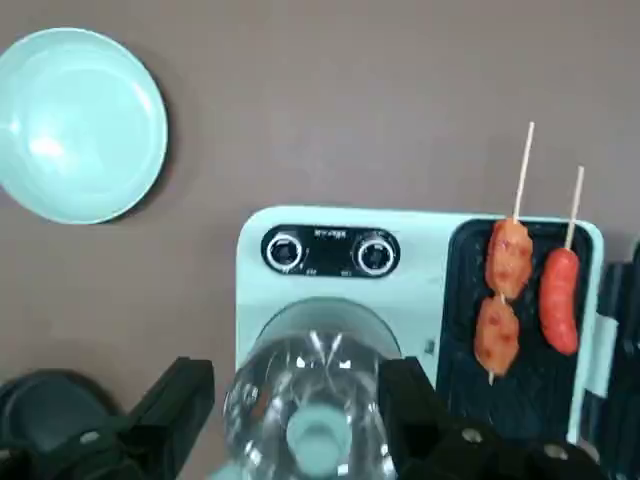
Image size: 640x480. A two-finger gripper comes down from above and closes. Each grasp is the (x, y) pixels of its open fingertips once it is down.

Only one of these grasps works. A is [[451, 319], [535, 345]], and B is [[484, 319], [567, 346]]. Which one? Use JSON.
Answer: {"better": "A", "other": "finger_hits_object"}

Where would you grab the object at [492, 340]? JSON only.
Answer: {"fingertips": [[469, 311], [524, 319]]}

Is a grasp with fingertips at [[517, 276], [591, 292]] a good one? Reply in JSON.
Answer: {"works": false, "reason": "blocked"}

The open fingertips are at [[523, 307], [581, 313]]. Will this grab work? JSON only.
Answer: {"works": true}

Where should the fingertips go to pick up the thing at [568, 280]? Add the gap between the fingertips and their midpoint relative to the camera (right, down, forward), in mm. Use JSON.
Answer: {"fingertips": [[526, 302], [579, 306]], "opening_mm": 51, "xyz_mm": [220, 58, 369]}

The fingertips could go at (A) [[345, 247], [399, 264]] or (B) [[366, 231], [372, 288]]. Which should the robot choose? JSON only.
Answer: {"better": "A", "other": "slips"}

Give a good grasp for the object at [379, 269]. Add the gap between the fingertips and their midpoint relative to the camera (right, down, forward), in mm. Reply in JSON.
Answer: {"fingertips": [[345, 241], [401, 265]], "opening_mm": 58, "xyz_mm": [47, 9, 367]}

